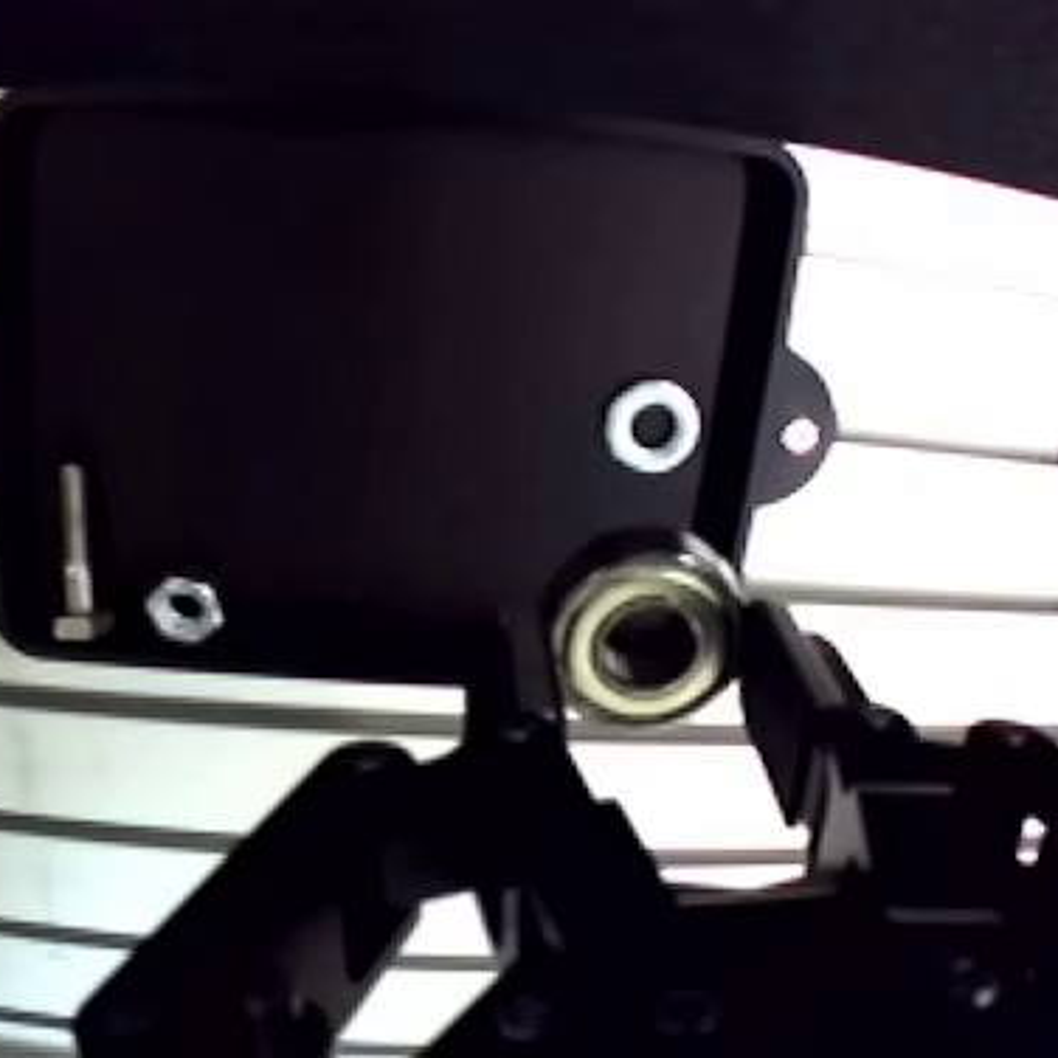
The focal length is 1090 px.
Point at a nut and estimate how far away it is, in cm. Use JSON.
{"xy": [187, 603], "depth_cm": 28.1}
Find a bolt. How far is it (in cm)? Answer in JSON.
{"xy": [77, 541], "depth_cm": 26.8}
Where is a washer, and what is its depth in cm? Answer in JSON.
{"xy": [648, 426], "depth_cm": 27.4}
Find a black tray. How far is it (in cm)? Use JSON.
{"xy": [370, 308], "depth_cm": 25.9}
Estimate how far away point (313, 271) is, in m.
0.255
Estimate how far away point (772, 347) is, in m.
0.252
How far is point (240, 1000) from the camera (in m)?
0.092
